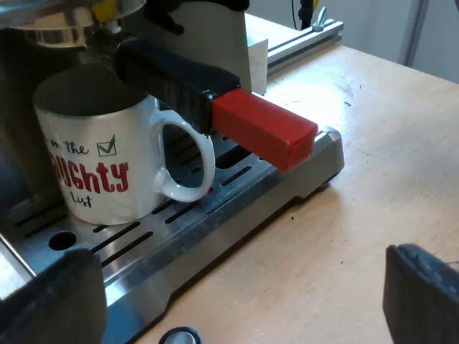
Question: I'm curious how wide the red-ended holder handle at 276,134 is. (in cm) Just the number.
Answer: 2.3

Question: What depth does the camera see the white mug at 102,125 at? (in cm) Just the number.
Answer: 27.3

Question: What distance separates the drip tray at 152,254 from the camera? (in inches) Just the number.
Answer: 12.1

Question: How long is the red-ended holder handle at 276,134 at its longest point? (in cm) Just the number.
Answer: 4.8

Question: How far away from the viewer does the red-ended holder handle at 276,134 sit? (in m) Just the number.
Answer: 0.176

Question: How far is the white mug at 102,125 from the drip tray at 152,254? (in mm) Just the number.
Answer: 97

